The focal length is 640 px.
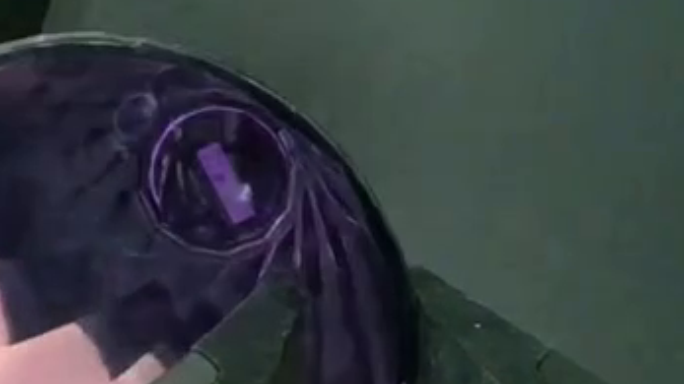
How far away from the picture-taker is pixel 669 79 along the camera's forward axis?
0.837ft

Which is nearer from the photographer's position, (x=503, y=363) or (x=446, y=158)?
(x=503, y=363)

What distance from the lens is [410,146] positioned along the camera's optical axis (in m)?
0.251

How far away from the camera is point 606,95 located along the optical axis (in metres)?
0.254

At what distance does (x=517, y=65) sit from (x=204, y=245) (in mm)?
160

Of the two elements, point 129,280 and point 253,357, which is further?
point 129,280

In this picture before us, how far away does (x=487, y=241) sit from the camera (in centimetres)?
26.1

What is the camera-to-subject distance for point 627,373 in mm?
278

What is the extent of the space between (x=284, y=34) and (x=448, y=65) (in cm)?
6.3

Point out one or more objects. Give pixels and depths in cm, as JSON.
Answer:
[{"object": "tray floor", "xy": [554, 64], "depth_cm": 25.0}, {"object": "cup", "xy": [40, 262], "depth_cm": 12.0}]

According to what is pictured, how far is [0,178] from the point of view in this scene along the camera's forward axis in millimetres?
113

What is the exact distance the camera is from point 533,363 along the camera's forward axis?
7.3 cm

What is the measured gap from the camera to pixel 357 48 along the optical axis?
24.2cm

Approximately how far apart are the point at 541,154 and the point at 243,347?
0.206 m

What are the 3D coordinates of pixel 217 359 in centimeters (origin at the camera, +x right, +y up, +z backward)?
(-1.4, -1.9, -7.0)

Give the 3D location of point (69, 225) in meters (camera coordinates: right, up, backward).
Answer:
(-0.054, -0.007, -0.124)

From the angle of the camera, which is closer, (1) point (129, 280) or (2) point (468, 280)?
(1) point (129, 280)

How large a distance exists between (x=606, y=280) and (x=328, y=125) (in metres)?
0.131
